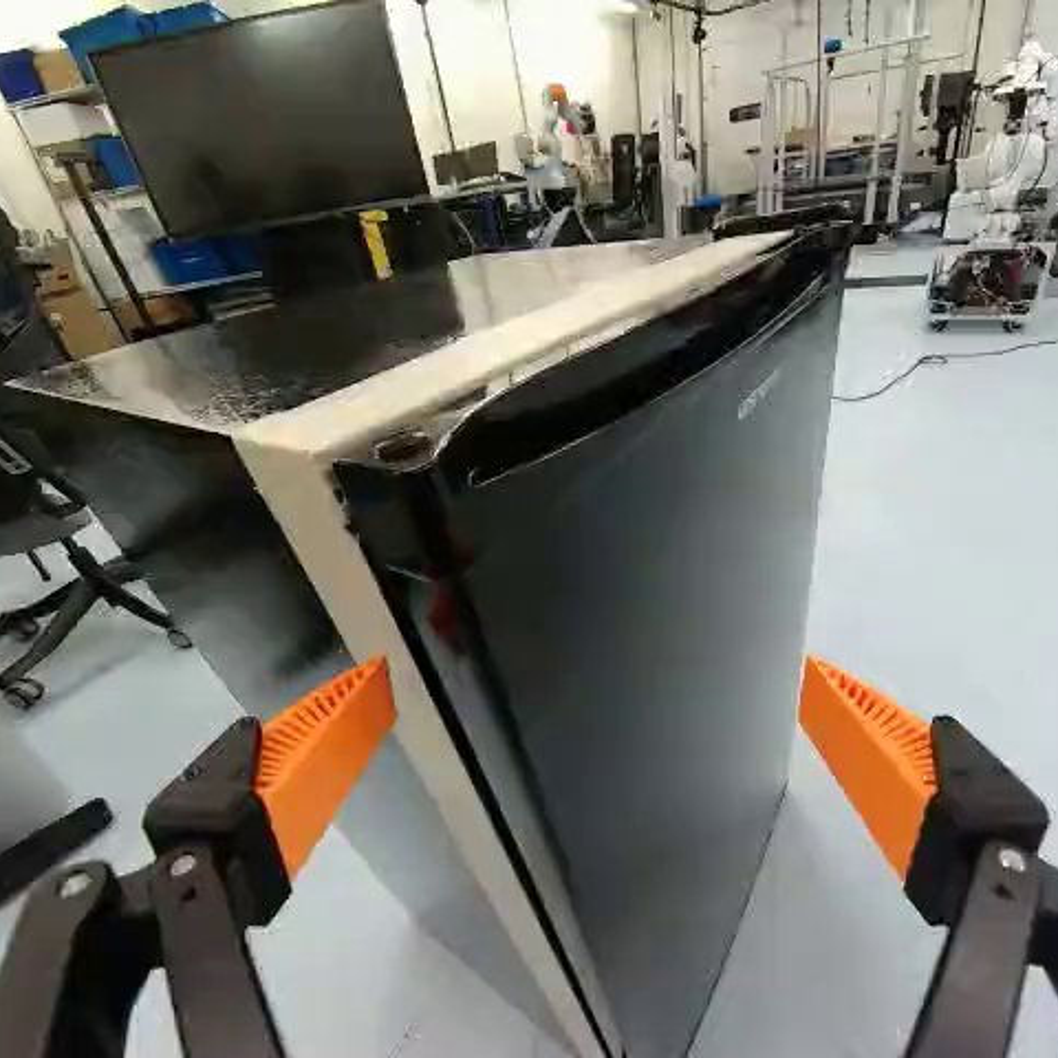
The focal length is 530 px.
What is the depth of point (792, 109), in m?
6.03
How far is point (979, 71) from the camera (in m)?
5.69
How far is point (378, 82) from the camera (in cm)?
252.1
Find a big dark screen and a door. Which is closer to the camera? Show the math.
Big dark screen: at (261, 113), depth ≈ 242.3 cm
Door: at (646, 574), depth ≈ 23.6 cm
Comparison: 23.6 < 242.3
Closer to the camera: door
